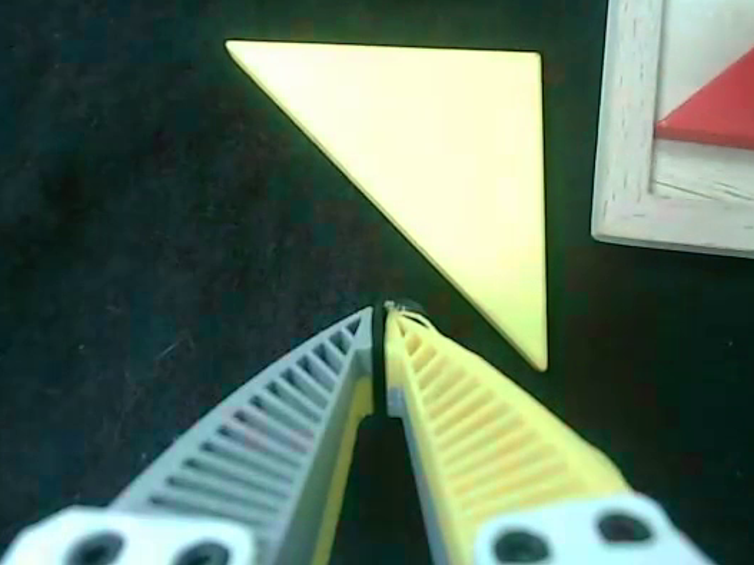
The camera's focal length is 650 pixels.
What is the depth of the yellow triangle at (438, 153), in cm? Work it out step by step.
Physical span ≈ 4.9 cm
Endpoints: (381, 210), (538, 56)
Span in the image = √((538 − 381)² + (210 − 56)²) = 220 px
Distance from the camera = focal length × physical span ÷ span in the image = 650 × 4.9 ÷ 220 = 14.5 cm
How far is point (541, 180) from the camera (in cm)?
14.2
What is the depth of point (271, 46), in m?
0.144
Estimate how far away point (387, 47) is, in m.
0.145
